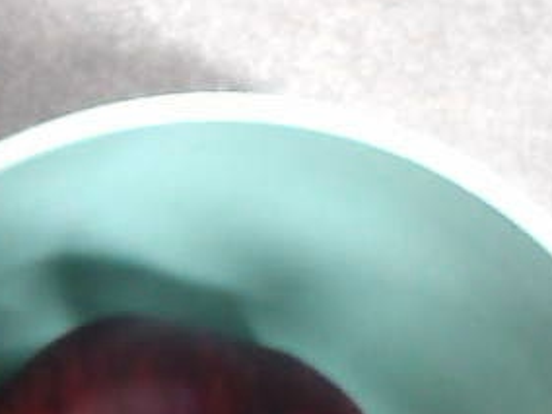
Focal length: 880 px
Which of these two is further from the camera: the surface at [10, 269], the surface at [2, 86]? The surface at [2, 86], it's more distant.
Guess how far the surface at [483, 304] is from the lens. [cm] Roughly 12.6 centimetres.
Depth reading at the surface at [70, 183] (cm)? Depth: 11.2 centimetres.
Tell me how far into the scene the surface at [481, 177] sits, measured from the camera. [cm] It's about 11.1 centimetres away.
From the surface at [273, 263], how far is the surface at [10, 269] (cm)? Around 4.0 centimetres.
Camera distance of the surface at [273, 263] (cm)? Around 13.7 centimetres.
The surface at [539, 243] is how far from the camera (cm)? Maybe 11.2 centimetres.
